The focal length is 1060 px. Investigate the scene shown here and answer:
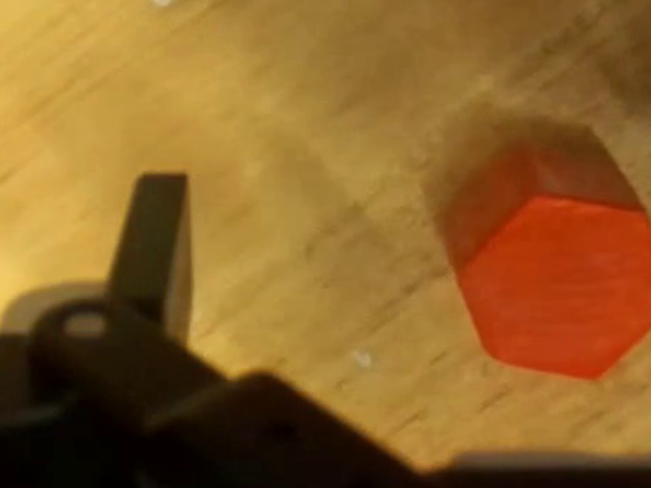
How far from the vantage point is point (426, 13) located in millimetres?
200

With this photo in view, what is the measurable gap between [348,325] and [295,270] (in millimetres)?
17

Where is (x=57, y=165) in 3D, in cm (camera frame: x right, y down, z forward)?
(-5.5, -1.6, 21.5)

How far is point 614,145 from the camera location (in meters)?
0.21

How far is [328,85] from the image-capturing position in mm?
206

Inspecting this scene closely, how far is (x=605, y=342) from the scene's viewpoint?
0.622ft

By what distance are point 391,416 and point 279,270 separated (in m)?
0.04

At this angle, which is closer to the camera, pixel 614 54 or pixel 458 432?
pixel 614 54

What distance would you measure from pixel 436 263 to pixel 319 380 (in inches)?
1.45

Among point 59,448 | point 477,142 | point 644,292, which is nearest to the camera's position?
point 59,448

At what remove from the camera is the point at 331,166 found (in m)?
0.21

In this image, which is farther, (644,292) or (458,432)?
(458,432)

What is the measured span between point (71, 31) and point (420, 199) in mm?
77

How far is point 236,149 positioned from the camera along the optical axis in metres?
0.21

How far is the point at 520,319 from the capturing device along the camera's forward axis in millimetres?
188

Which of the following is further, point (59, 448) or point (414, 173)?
point (414, 173)

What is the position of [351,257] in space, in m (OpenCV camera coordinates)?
(0.005, 0.003, 0.220)

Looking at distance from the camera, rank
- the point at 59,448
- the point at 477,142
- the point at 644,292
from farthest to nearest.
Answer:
1. the point at 477,142
2. the point at 644,292
3. the point at 59,448

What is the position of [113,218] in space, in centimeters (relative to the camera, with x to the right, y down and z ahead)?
(-4.4, -0.5, 21.9)

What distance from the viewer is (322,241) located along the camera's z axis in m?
0.22

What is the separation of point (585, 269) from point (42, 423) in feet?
0.35

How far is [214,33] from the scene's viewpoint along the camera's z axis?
0.20 m
